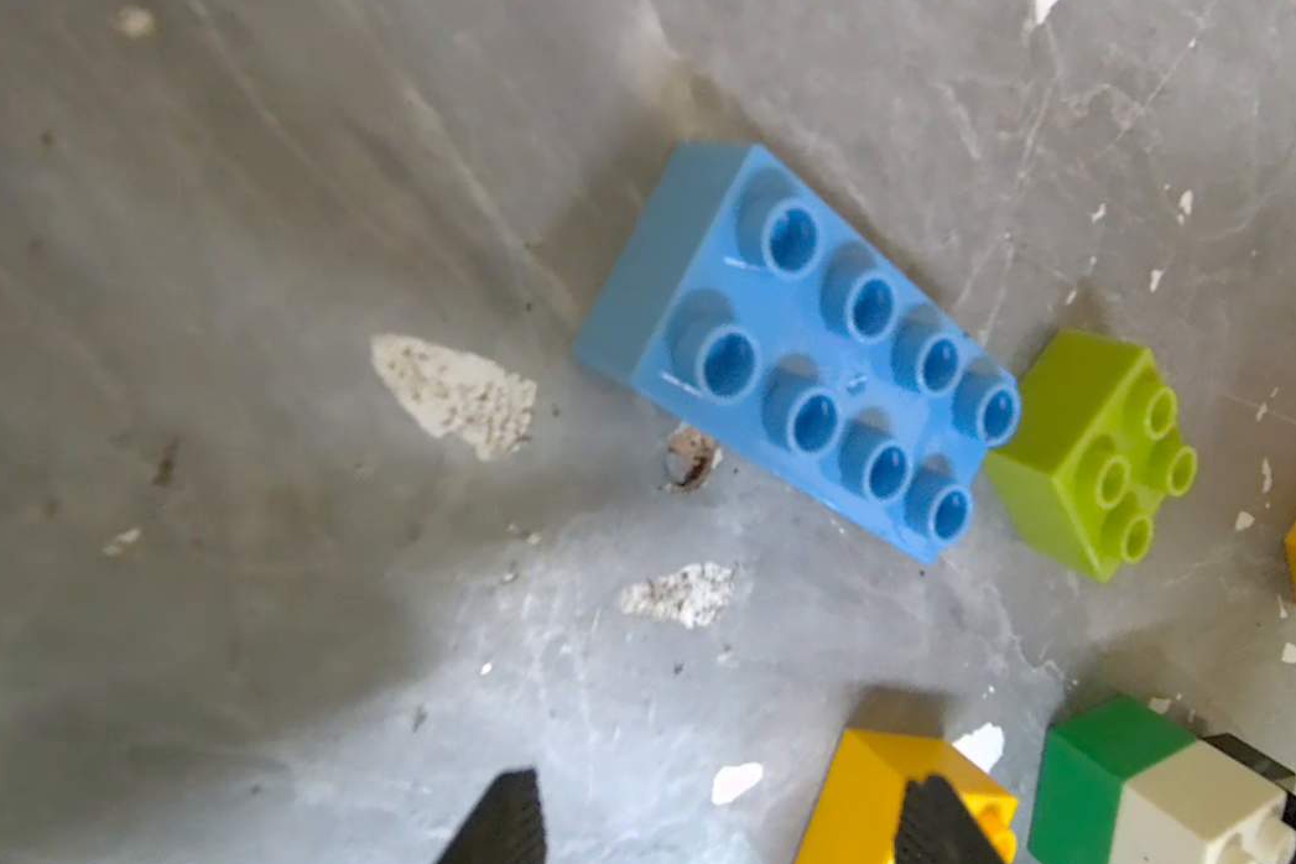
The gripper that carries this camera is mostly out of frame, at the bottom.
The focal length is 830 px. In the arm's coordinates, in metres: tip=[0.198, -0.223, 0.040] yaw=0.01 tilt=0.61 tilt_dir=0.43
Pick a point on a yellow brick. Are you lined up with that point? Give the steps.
Yellow brick: pixel (844, 854)
Going straight down, the gripper lands at: (583, 676)
Error right in the picture ≈ 0.045 m
Error up in the picture ≈ -0.042 m
Picture right, in the arm's axes = (cos(yaw), sin(yaw)) = (cos(0.01), sin(0.01)) = (1.000, 0.010)
Picture up, in the arm's axes = (-sin(yaw), cos(yaw)) = (-0.010, 1.000)
Move = error right × picture right + error up × picture up = 0.045 × (1.000, 0.010) + (-0.042) × (-0.010, 1.000) = (0.045, -0.042) m
Target = tip + move = (0.198, -0.223) + (0.045, -0.042) = (0.243, -0.265) m
Distance to move = √(0.045² + (-0.042)²) = 0.062 m
Lined up (within 0.02 m)? 0.062 ≥ 0.02, so no
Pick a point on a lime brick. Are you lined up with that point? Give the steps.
Lime brick: pixel (1102, 449)
Going straight down, the gripper lands at: (583, 676)
Error right in the picture ≈ 0.091 m
Error up in the picture ≈ 0.023 m
Picture right, in the arm's axes = (cos(yaw), sin(yaw)) = (cos(0.01), sin(0.01)) = (1.000, 0.010)
Picture up, in the arm's axes = (-sin(yaw), cos(yaw)) = (-0.010, 1.000)
Move = error right × picture right + error up × picture up = 0.091 × (1.000, 0.010) + 0.023 × (-0.010, 1.000) = (0.091, 0.024) m
Target = tip + move = (0.198, -0.223) + (0.091, 0.024) = (0.289, -0.199) m
Distance to move = √(0.091² + 0.024²) = 0.094 m
Lined up (within 0.02 m)? 0.094 ≥ 0.02, so no
